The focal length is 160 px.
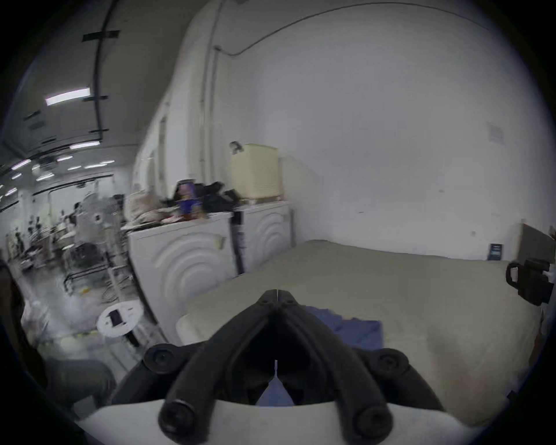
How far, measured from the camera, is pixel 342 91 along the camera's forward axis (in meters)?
1.027

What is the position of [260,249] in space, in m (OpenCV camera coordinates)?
(-0.125, 0.183, 1.141)

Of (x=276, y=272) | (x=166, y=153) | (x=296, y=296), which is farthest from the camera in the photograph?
(x=166, y=153)

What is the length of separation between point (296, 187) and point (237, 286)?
41.84 inches

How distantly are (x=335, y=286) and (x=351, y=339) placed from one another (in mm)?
315

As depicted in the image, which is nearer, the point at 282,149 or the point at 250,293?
the point at 250,293

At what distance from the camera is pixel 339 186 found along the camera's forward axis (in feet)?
4.110

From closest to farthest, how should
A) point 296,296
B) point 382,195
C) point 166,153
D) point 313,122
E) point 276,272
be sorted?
point 296,296
point 276,272
point 382,195
point 313,122
point 166,153

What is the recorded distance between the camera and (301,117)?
1310 mm

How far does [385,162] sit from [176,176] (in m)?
2.105

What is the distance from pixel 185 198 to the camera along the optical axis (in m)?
0.762

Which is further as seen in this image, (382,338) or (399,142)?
(399,142)

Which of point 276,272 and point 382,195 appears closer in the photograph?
point 276,272

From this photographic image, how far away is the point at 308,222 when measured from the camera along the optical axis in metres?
1.489

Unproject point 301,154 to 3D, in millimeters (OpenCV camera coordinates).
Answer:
(206, -626, 1402)

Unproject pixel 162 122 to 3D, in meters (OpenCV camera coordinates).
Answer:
(-1.878, -1.641, 1.908)

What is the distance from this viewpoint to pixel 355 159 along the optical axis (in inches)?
44.28

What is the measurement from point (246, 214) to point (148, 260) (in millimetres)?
625

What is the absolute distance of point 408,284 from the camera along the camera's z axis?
59.0cm

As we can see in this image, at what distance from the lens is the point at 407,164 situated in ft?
2.911

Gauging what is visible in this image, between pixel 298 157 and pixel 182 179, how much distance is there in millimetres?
1244

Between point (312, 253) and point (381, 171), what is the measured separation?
790 mm

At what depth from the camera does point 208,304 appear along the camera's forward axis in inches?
23.86
